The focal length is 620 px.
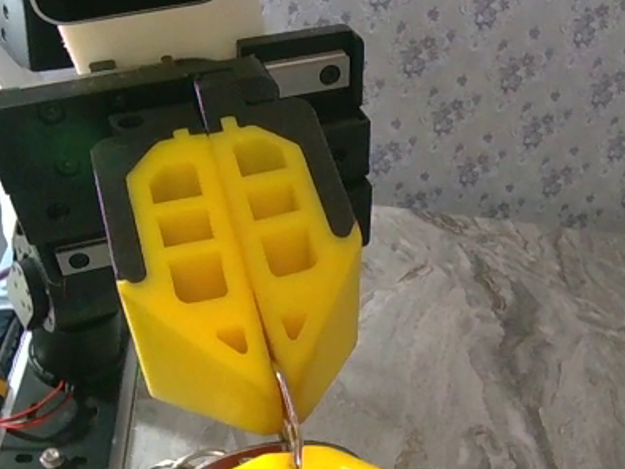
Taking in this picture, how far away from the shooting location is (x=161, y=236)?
0.126 m

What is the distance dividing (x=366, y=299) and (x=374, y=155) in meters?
0.223

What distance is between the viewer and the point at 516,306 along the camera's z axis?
0.634 meters

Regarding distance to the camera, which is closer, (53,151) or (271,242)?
(271,242)

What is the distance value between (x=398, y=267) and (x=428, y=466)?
0.742 ft

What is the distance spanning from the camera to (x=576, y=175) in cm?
80.4

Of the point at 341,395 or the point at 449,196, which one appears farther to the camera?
the point at 449,196

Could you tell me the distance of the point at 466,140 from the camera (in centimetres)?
75.3

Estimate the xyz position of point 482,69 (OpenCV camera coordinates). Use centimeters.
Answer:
(18.8, -18.3, 69.6)

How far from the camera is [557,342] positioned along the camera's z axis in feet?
1.980

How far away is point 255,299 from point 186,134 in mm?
47

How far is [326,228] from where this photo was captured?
0.129 m

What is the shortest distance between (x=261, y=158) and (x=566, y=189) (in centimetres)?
75.6

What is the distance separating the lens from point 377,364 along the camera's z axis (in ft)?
1.751

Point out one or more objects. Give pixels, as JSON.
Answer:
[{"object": "keyring", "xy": [290, 407]}]

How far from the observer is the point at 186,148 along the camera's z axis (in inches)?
5.46

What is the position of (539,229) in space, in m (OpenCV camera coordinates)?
(0.275, -0.005, 0.760)

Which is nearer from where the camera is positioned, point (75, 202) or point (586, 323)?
point (75, 202)
